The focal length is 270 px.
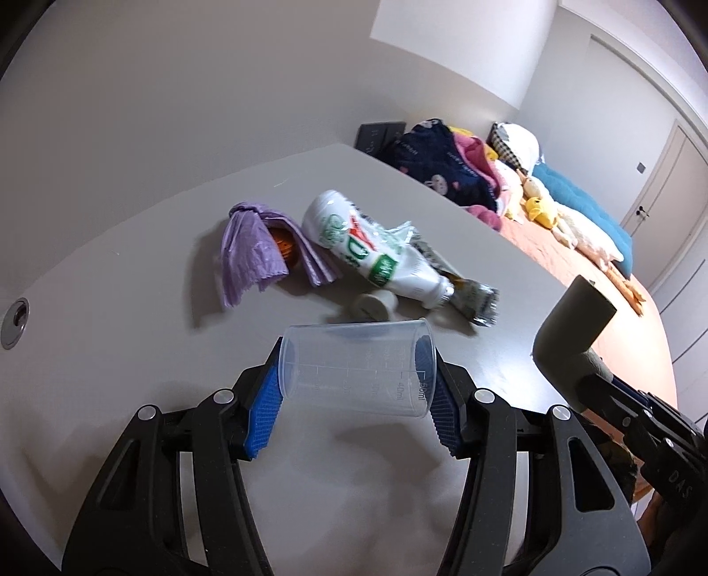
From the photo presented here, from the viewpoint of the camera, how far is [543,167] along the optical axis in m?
1.521

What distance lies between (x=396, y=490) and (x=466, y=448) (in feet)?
0.384

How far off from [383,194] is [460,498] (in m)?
0.364

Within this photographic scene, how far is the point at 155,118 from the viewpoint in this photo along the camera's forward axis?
0.189 metres

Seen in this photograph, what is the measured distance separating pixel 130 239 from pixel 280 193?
19.2 centimetres

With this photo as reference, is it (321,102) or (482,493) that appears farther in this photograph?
(321,102)

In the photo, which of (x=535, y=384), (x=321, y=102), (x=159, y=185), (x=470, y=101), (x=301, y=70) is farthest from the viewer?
(x=470, y=101)

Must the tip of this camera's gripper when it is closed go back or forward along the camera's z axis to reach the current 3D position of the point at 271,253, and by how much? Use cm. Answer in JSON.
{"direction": "forward", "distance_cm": 5.0}

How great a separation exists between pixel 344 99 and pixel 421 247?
0.317 meters

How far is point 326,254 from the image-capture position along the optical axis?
8.76 inches

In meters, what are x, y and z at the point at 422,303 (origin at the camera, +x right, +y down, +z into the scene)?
(0.059, 0.019, 0.234)

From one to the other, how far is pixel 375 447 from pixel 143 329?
196mm

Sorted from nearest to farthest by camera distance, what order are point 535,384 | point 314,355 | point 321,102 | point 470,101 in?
point 314,355 → point 535,384 → point 321,102 → point 470,101

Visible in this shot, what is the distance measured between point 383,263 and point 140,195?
289 millimetres

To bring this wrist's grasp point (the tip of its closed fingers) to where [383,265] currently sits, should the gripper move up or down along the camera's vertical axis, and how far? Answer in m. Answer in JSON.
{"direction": "up", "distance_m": 0.048}

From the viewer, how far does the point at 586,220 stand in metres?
1.170

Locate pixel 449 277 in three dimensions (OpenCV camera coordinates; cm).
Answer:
(9.4, -0.4, 26.0)

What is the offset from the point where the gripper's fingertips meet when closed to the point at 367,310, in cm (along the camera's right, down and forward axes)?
(1.0, -1.3, 7.6)

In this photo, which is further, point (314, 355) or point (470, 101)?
point (470, 101)

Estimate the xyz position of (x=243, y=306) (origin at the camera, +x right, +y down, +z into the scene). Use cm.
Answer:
(-9.0, 2.0, 20.6)

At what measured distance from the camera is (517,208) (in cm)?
117.1

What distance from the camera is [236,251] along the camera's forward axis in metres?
0.186

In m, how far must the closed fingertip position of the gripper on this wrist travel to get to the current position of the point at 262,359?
0.086

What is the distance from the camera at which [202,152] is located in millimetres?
273

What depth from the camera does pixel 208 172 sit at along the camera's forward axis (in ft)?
0.983

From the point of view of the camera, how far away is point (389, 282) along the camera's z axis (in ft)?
0.710

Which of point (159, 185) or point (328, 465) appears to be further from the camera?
point (159, 185)
